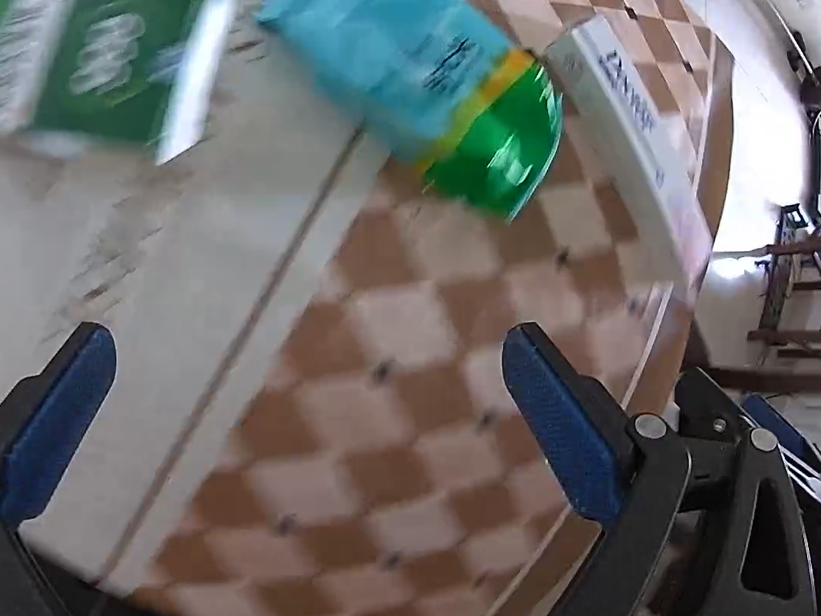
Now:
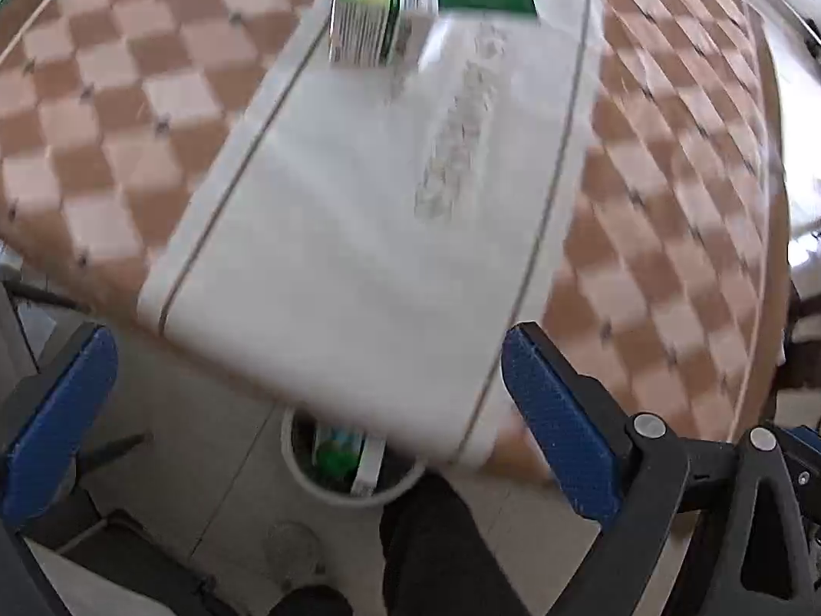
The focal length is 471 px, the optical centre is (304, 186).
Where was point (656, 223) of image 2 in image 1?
[413, 404]
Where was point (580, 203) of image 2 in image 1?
[277, 373]
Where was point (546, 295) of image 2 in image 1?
[195, 478]
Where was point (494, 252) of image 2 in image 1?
[130, 419]
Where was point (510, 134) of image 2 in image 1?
[185, 265]
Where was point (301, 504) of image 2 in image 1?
hidden
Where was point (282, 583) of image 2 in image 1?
hidden
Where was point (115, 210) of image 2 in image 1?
out of view
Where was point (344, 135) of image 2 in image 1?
out of view
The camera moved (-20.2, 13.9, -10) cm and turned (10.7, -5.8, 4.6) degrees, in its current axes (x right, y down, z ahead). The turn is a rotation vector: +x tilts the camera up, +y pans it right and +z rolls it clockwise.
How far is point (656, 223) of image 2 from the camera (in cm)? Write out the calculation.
In image 1: (413, 404)
Lens distortion: too large to triangulate
Depth by eye ≈ 32.1 cm
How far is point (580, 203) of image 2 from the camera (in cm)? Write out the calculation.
In image 1: (277, 373)
Lens distortion: too large to triangulate
Depth by eye ≈ 33.0 cm
